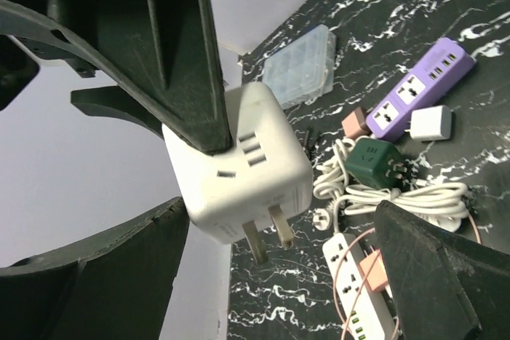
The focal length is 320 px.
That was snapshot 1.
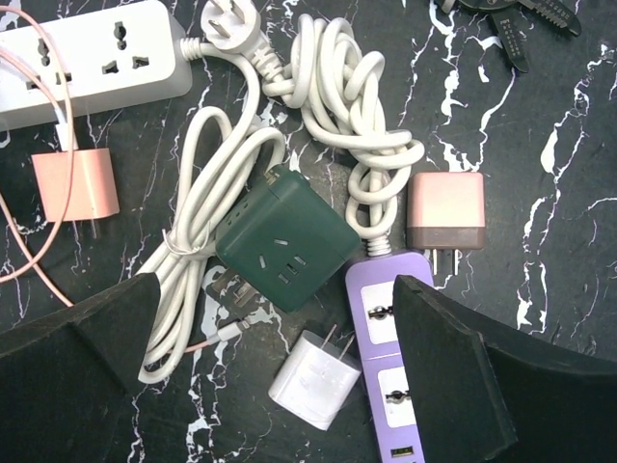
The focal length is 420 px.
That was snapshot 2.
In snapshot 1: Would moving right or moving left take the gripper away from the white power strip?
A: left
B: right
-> A
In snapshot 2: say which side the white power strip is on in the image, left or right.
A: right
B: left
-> B
